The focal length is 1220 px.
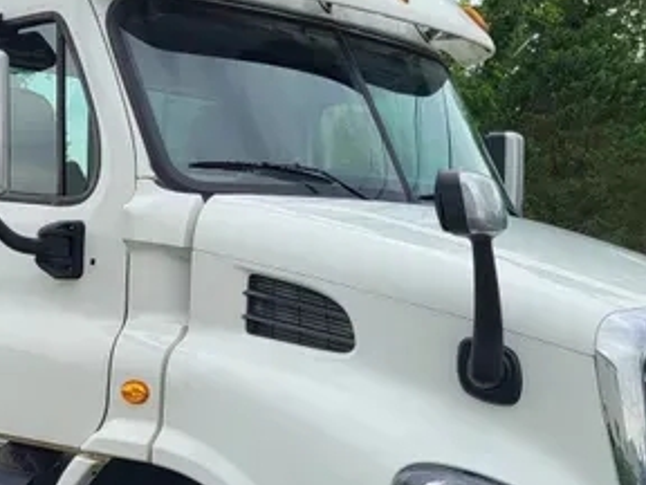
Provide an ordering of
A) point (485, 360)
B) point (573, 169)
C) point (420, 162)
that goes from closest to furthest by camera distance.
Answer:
point (485, 360)
point (420, 162)
point (573, 169)

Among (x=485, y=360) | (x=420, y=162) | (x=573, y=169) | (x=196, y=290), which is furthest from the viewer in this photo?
(x=573, y=169)

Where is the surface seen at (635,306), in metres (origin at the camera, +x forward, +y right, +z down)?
(3.17, 0.79, 0.16)

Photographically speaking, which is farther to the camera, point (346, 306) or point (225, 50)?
point (225, 50)

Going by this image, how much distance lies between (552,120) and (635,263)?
41.1 feet

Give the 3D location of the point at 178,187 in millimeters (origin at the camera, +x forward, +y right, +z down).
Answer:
(3773, -448, -170)

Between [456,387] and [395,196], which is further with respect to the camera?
[395,196]

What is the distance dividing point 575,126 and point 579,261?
12.7m

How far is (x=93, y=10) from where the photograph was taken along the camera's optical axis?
3972 mm

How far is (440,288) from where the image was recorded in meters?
3.21

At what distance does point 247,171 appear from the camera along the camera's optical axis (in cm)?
388

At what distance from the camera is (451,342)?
124 inches

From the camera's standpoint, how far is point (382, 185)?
4.10 metres

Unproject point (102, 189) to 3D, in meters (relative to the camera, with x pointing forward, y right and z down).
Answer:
(3.88, -0.71, -0.17)

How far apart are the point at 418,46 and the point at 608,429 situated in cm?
208

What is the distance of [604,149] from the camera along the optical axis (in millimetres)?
15768

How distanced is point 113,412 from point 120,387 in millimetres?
82

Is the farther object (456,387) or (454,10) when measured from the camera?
(454,10)

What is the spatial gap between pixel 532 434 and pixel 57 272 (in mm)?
1686

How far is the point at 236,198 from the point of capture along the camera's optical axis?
3.70 metres

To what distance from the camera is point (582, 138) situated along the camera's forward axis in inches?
626

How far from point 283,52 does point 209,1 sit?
0.30 meters

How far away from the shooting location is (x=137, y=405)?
363 centimetres
